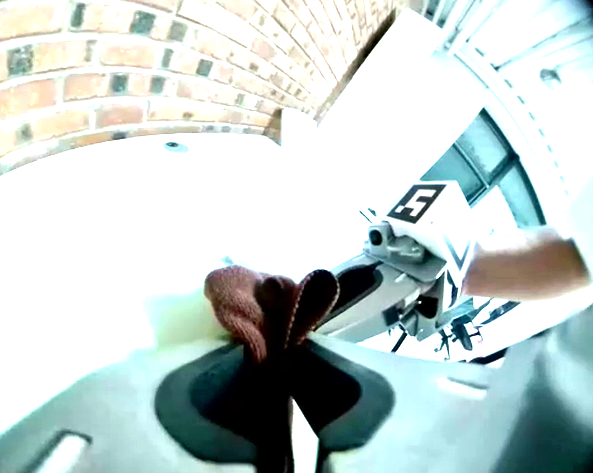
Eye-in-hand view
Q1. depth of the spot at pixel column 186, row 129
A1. 39.0 centimetres, roughly.

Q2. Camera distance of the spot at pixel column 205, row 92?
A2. It's 35.3 centimetres away.

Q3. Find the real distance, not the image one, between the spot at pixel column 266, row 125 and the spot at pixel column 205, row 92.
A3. Somewhere around 39.4 centimetres.

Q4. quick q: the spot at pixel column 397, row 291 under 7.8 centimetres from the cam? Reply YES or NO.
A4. NO

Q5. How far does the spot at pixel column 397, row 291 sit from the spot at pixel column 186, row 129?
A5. 57.1 centimetres or so.

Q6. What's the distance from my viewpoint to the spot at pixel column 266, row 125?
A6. Roughly 71.6 centimetres from the viewpoint.

